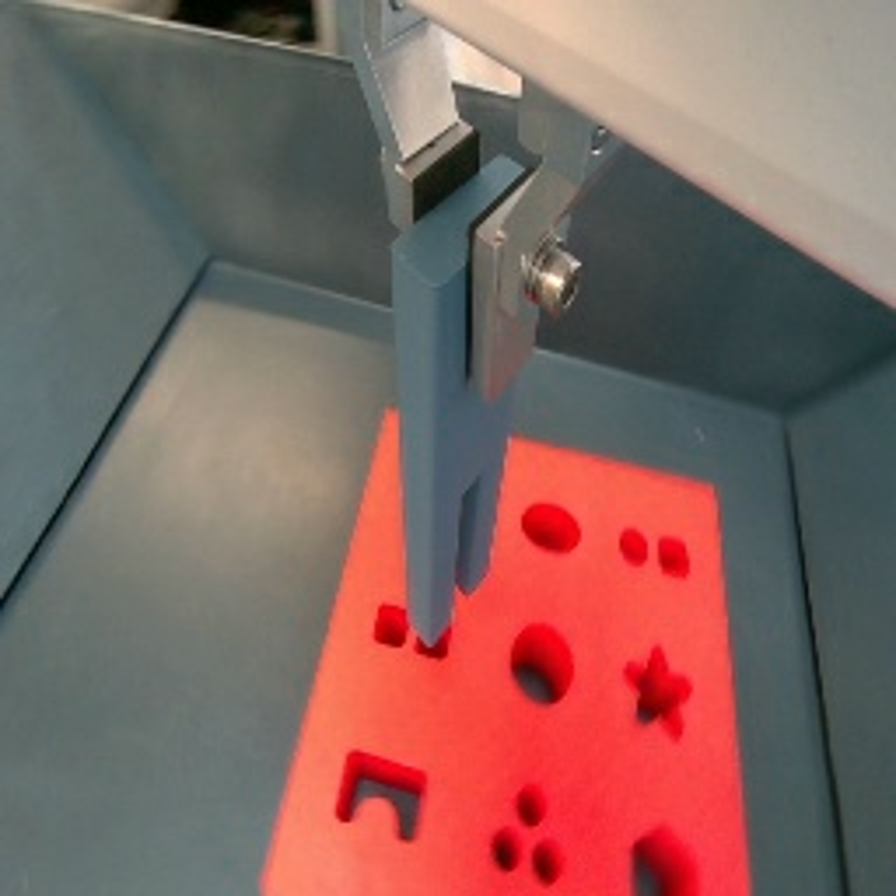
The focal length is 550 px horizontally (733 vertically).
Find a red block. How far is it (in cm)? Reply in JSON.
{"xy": [418, 771], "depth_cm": 28.3}
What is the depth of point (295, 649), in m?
0.357
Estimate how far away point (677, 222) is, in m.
0.410
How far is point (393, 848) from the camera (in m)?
0.264
